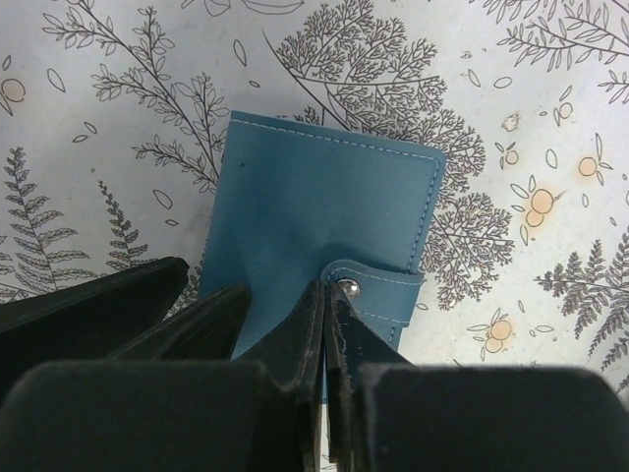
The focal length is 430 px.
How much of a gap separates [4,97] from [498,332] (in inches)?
8.39

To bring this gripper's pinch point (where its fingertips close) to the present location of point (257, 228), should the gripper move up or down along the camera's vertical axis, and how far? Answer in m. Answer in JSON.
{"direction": "up", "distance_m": 0.023}

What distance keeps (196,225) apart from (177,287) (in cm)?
2.4

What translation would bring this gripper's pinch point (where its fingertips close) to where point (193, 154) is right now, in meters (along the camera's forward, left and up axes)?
(0.007, 0.048, 0.049)

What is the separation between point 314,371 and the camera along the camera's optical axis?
74mm

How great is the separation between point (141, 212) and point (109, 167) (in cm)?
1.9

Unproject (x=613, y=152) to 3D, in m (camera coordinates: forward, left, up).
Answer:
(0.175, -0.127, 0.035)

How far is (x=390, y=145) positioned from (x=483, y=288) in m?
0.083

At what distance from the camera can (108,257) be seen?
0.161 m

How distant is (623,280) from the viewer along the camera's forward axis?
0.191 meters

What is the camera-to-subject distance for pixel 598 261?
187 mm

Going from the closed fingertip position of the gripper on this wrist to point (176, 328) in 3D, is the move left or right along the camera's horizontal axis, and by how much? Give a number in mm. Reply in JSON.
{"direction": "left", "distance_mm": 42}

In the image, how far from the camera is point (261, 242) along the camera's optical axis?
0.150 meters

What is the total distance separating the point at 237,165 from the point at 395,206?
55 mm

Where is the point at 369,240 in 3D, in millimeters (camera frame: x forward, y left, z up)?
(148, -19, -2)

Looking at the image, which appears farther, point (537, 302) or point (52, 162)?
point (537, 302)

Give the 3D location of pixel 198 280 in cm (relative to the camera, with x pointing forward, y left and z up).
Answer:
(16.7, 4.5, -1.8)

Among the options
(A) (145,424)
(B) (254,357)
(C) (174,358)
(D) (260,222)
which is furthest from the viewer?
(D) (260,222)

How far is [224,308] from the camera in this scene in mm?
138

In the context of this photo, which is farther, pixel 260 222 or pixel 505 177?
pixel 505 177

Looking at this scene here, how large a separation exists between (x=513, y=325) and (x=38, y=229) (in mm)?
198

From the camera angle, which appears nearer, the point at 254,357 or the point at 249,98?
the point at 254,357

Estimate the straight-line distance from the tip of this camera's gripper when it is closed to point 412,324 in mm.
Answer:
55

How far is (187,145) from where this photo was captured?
15.5cm

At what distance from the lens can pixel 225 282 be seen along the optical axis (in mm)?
154

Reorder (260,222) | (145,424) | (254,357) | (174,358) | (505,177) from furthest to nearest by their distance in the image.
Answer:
(505,177) > (260,222) > (174,358) > (254,357) > (145,424)

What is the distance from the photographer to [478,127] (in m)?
0.166
